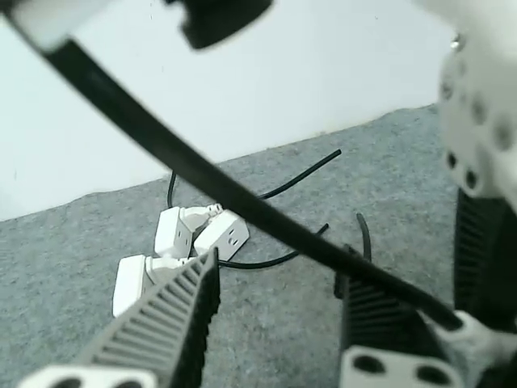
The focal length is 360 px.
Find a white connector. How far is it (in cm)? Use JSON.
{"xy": [227, 234], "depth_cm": 31.0}
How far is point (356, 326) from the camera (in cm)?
9.1
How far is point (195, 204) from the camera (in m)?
0.401
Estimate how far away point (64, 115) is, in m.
0.402
